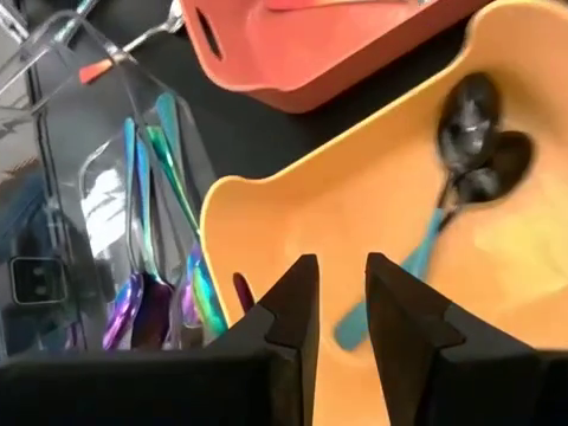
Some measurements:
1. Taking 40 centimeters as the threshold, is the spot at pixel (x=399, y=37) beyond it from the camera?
No.
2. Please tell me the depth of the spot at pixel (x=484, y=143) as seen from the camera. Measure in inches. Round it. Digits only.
8
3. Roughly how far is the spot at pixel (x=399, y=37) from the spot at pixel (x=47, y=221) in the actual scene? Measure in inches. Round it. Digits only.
14
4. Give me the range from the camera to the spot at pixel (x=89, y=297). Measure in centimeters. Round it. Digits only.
36
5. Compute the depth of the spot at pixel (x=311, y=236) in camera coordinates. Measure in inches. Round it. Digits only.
11
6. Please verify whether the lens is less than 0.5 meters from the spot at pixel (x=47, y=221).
Yes.
